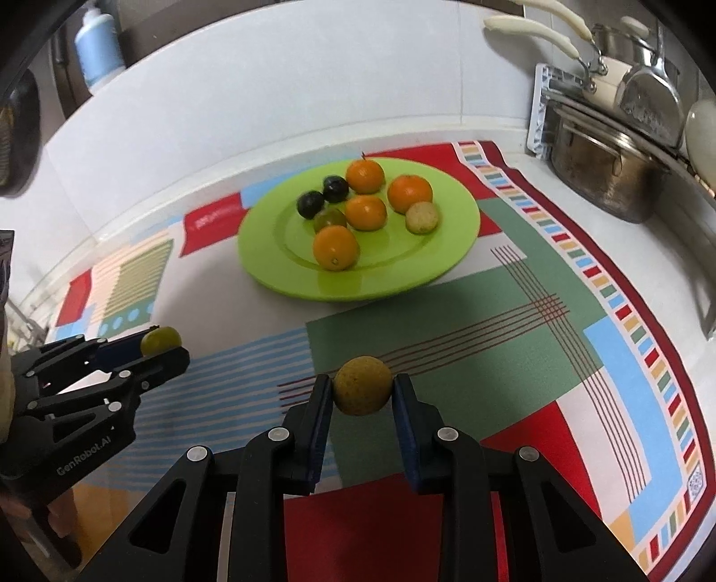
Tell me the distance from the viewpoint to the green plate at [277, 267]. Roughly 205 mm from the viewpoint.
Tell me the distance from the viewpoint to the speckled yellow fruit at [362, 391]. Roughly 109 mm from the viewpoint.
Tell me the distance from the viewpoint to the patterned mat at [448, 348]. Roughly 163 mm from the viewpoint.
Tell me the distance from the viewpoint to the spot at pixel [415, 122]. Roughly 303 mm from the viewpoint.
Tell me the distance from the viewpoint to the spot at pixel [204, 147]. Roughly 256 mm from the viewpoint.
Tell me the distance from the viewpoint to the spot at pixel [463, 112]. Roughly 301 mm from the viewpoint.
